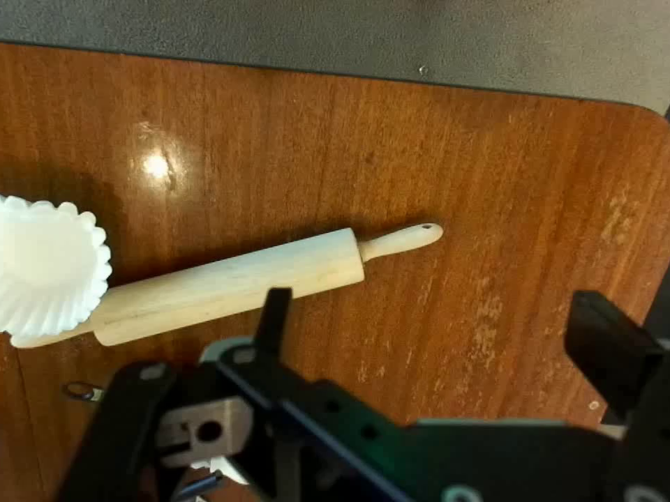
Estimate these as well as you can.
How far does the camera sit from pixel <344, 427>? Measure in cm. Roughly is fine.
9 centimetres
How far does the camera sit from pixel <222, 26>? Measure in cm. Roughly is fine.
116 centimetres
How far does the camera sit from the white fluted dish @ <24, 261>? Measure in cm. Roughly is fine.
50 centimetres
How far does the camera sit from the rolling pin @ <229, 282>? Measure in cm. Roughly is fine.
51 centimetres
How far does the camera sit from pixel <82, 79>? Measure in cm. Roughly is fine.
45 centimetres
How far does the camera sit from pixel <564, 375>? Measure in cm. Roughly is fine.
70 centimetres
